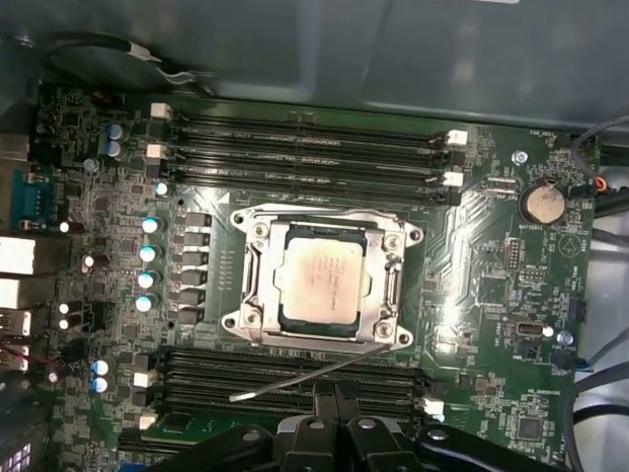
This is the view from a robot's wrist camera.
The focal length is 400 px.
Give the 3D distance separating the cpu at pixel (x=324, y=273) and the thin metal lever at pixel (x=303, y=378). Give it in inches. Estimated: 2.3 inches.
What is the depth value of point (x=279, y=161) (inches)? Depth: 8.5 inches.
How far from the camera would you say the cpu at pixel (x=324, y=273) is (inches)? That's 8.3 inches.
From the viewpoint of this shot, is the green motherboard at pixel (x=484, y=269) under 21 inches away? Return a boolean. true
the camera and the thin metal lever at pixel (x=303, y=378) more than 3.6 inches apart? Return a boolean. true
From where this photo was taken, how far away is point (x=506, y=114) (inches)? Point (x=506, y=114) sits about 8.3 inches away.
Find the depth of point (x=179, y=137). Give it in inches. Maybe 8.3 inches.
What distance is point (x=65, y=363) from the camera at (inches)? It's about 7.9 inches away.
